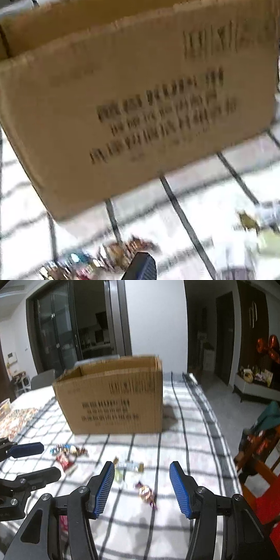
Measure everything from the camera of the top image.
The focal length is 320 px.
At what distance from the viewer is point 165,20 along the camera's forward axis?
0.20 m

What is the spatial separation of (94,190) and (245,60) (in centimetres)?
16.4

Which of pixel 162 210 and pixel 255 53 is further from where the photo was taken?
pixel 162 210

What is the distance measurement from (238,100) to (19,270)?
0.24 m

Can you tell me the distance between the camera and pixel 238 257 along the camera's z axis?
20.0 centimetres

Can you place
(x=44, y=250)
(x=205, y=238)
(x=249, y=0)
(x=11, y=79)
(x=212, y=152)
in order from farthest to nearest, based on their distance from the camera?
(x=212, y=152), (x=44, y=250), (x=205, y=238), (x=249, y=0), (x=11, y=79)

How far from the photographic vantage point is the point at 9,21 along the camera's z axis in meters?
0.29

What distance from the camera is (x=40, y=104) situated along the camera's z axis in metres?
0.21

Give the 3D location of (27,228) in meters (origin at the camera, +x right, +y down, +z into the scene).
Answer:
(-0.109, 0.078, 0.280)

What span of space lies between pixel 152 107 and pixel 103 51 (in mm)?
62

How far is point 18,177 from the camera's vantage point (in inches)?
13.35

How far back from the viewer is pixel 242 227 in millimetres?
225

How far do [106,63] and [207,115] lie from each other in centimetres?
10.4

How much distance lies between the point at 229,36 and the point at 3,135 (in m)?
0.32

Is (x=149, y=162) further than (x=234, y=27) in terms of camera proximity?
Yes

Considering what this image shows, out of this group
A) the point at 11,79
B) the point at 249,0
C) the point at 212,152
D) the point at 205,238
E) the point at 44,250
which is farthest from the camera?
the point at 212,152

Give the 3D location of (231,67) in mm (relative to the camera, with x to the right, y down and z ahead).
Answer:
(71, -59, 243)

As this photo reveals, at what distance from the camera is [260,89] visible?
0.886 feet

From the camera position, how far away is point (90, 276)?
224mm

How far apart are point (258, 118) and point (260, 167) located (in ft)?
0.16

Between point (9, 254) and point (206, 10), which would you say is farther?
point (9, 254)

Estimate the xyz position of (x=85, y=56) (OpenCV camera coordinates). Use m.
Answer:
(-0.037, -0.053, 0.198)

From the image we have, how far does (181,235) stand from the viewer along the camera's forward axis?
242mm
